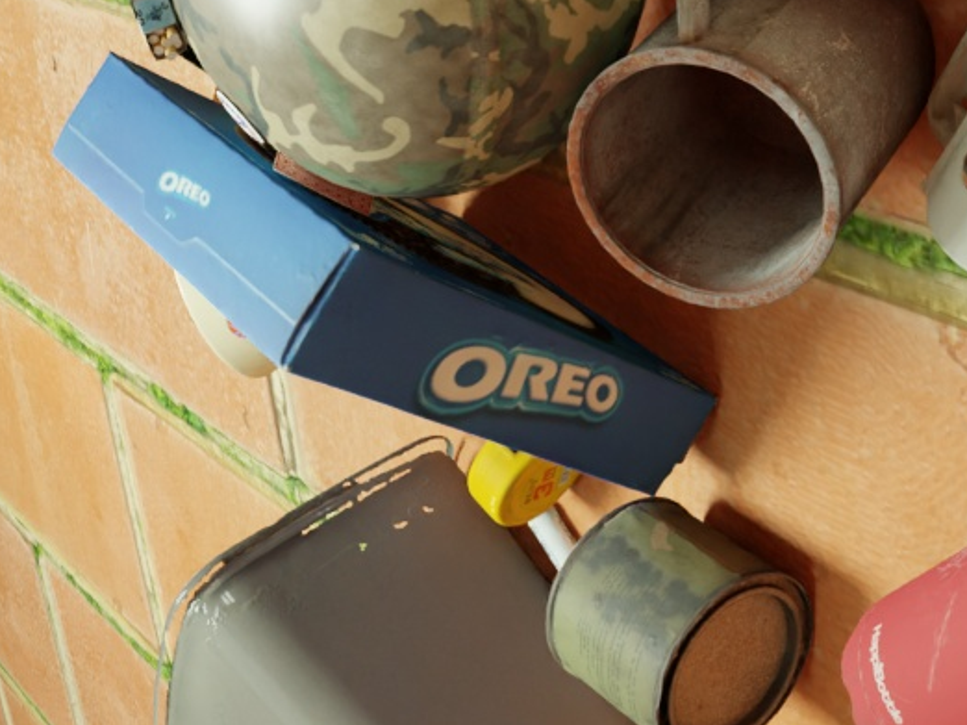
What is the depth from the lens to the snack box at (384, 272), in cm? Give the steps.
Edges: (53, 142), (690, 448)
Real span across the view ≈ 30.1 cm
Apparent span = √((690 - 53)² + (448 - 142)²) = 707 px
Focal length ≈ 1700 px
Depth = focal length · real span / apparent span = 1700 · 30.1 / 707 = 72.4 cm
